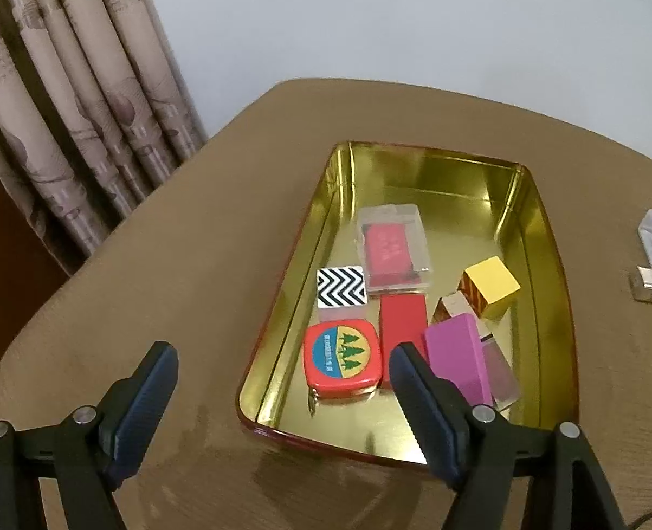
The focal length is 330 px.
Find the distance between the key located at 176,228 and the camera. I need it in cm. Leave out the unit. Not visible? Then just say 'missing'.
missing

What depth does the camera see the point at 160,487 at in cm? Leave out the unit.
16.1

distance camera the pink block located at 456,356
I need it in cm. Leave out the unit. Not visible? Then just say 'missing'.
17.3

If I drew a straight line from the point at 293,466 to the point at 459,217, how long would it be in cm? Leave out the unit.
23.7

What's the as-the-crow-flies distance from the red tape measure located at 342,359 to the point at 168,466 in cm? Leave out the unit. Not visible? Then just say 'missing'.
13.5

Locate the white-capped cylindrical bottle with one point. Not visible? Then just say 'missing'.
missing

